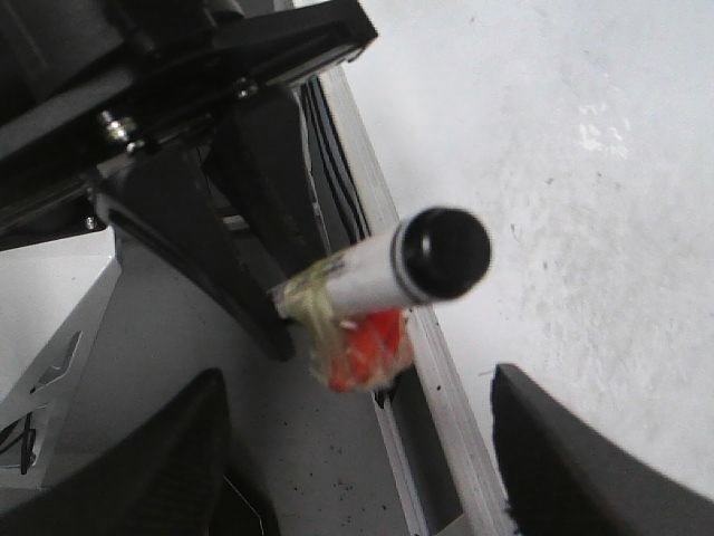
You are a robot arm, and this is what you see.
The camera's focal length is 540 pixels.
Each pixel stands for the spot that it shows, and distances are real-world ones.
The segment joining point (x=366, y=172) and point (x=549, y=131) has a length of 12.1 centimeters.
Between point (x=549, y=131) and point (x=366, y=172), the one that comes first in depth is point (x=549, y=131).
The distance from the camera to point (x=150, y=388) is 110.9 centimeters.
